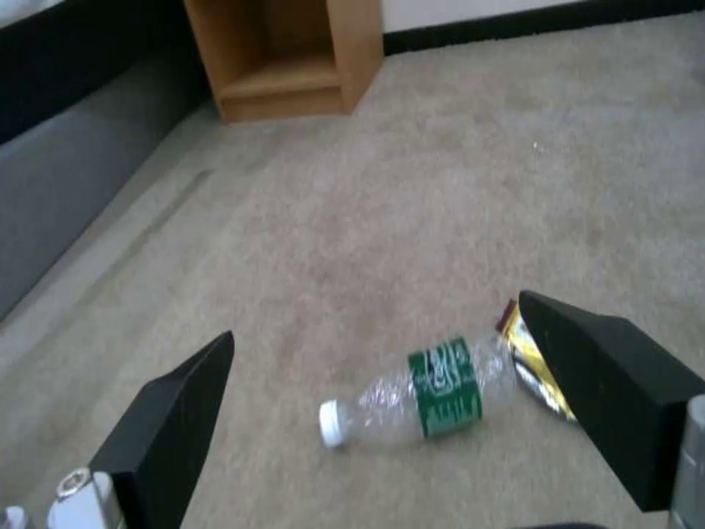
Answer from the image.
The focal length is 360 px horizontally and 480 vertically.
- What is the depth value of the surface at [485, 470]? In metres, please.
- Its depth is about 0.309 metres.
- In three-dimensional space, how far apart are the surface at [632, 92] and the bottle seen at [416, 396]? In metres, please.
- Roughly 0.633 metres.
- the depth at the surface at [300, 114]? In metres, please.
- Roughly 0.918 metres.
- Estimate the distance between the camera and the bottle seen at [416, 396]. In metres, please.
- The camera is 0.311 metres from the bottle seen at [416, 396].
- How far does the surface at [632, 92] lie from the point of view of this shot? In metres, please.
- The surface at [632, 92] sits about 0.636 metres away.
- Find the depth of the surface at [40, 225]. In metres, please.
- 0.690 metres or so.
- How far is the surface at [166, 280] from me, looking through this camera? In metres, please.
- Maybe 0.599 metres.
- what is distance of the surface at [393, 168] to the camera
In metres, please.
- Depth: 0.658 metres.
